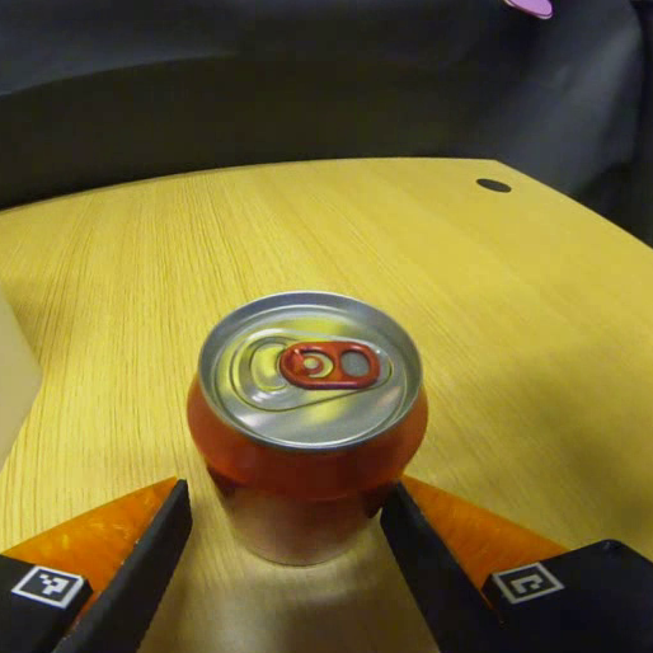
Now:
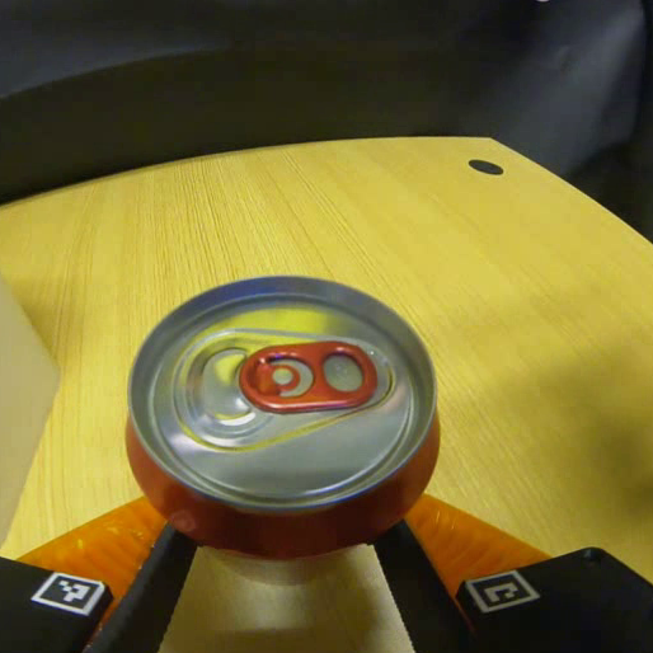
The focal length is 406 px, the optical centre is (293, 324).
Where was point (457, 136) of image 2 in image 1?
[463, 157]
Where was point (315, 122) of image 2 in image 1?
[323, 138]
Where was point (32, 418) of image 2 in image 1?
[7, 415]
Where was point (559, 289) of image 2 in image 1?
[577, 296]
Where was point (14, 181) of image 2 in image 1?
[14, 186]
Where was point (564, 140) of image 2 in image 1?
[568, 159]
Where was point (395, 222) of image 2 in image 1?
[407, 233]
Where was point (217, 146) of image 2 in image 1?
[224, 159]
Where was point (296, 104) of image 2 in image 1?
[305, 118]
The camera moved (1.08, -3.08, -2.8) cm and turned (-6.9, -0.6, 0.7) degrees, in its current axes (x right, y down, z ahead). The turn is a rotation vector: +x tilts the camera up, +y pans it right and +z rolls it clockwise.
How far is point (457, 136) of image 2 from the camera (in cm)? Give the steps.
In image 1: (463, 157)
Lens distortion: too large to triangulate
Depth by eye ≈ 52.5 cm
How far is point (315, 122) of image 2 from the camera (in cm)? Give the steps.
In image 1: (323, 138)
Lens distortion: too large to triangulate
Depth by eye ≈ 44.7 cm
